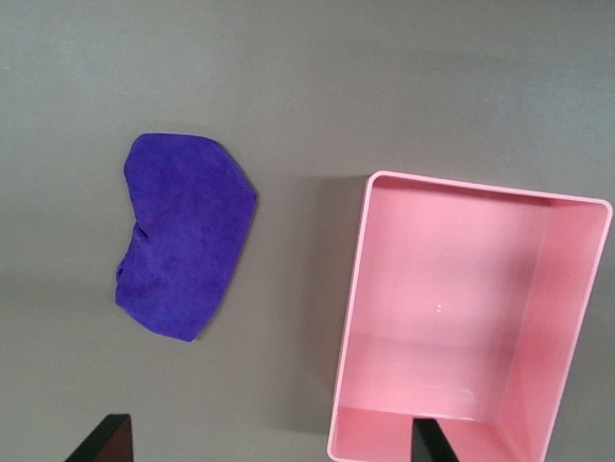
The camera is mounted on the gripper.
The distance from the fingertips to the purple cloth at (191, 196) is 43 cm.
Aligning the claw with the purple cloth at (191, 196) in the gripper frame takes 12 cm left and 8 cm up.
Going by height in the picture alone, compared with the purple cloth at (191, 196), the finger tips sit lower.
